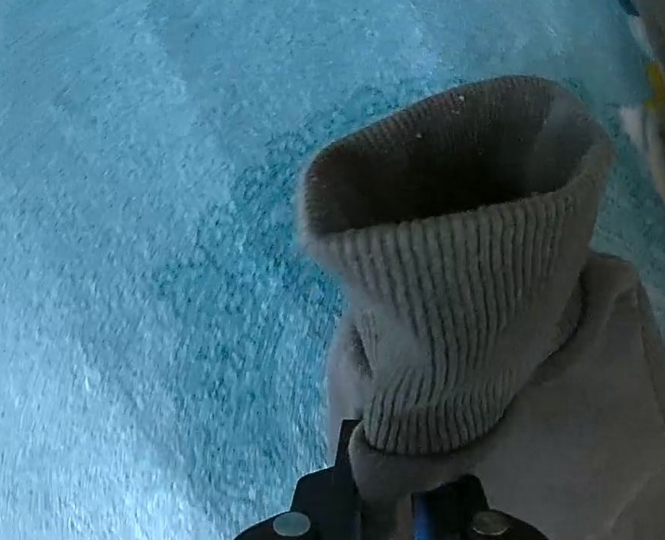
**Question:** At what distance from the camera does the teal blanket at (77,171) appear? Roughly is fine.
**Answer:** 10 cm.

**Question:** Tell me the distance from the camera to point (181,271). Roughly is fine.
**Answer:** 11 cm.

**Question:** What's the z-distance of point (448,134) from the camera? Roughly is fine.
**Answer:** 9 cm.

**Question:** Using depth, how far is point (478,262) from the teal blanket at (77,171)? Roughly is fine.
**Answer:** 10 cm.

**Question:** depth from camera for point (499,351)
Roughly is fine.
**Answer:** 7 cm.

**Question:** closest to cam between point (478,262) and point (361,96)?
**Answer:** Point (478,262).

**Question:** Report the depth value at point (165,423). Roughly is fine.
**Answer:** 12 cm.

**Question:** For this image, determine the depth of point (291,46). Roughly is fine.
**Answer:** 11 cm.

